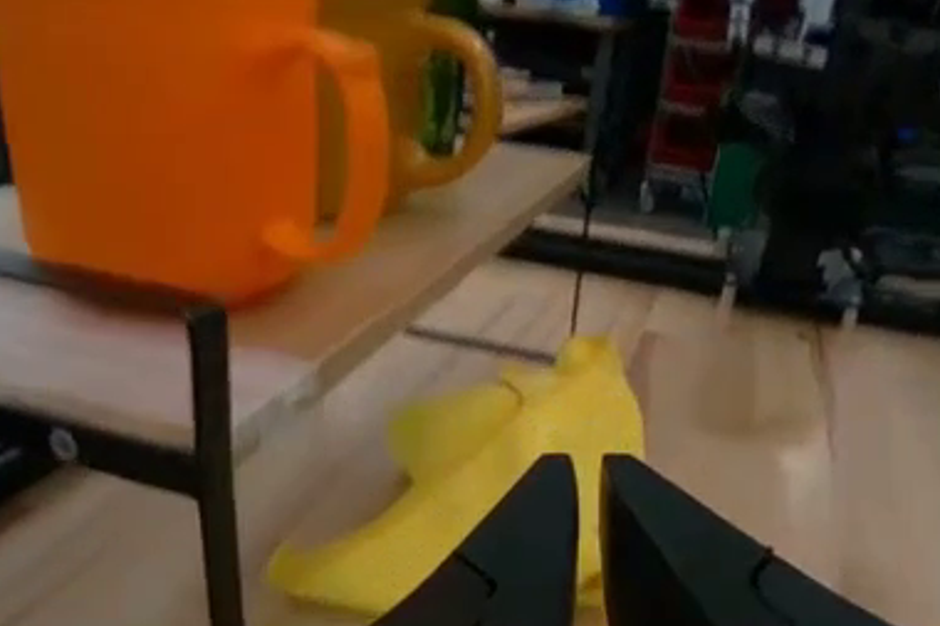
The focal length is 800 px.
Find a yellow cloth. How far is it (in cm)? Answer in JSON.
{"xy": [468, 436], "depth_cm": 40.7}
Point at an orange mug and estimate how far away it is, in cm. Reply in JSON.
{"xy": [162, 55], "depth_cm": 19.1}
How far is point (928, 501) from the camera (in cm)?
45.6
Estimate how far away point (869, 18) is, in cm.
52.6
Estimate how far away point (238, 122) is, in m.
0.20
